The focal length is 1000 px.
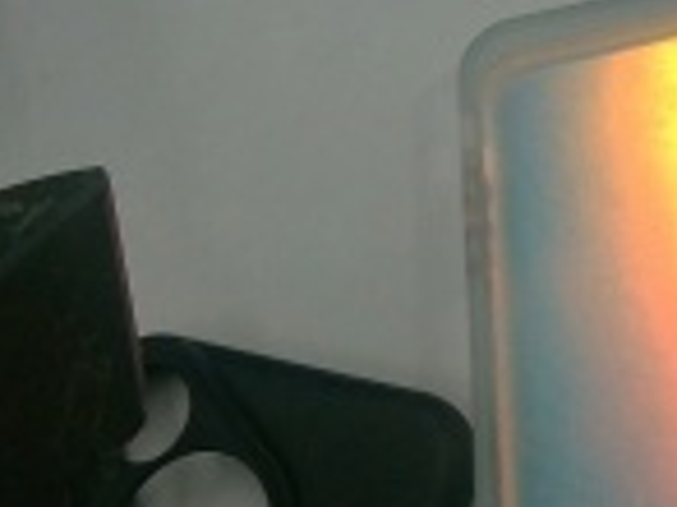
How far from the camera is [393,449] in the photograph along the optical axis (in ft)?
0.55

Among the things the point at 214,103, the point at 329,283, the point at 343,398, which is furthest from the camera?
the point at 214,103

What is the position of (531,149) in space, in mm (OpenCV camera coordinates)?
(38, -21, 195)

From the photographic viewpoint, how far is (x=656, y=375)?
0.543 ft

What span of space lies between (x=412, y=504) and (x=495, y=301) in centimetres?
4.1

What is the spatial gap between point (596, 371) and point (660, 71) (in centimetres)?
6.4

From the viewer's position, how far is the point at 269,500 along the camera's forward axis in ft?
0.57

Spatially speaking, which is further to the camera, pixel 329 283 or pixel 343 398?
pixel 329 283

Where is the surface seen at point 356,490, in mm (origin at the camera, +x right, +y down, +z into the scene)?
(4, 39, 168)

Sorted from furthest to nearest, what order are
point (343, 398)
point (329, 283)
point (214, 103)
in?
point (214, 103)
point (329, 283)
point (343, 398)

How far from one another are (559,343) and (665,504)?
3.4 cm

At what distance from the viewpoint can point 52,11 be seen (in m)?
0.27

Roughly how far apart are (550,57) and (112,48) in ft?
0.36

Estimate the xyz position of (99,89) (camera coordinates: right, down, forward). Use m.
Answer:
(-0.054, -0.039, 0.252)

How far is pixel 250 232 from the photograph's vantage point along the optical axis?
214 millimetres

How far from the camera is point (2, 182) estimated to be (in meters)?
0.25

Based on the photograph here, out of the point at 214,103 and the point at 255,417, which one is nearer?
the point at 255,417

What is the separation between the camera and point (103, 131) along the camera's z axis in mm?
245

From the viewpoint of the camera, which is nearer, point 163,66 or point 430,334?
point 430,334

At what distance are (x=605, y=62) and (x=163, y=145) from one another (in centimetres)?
10.0

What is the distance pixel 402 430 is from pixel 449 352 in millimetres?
20

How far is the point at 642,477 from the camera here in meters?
0.16

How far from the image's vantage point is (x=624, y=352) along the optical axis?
17.0 centimetres
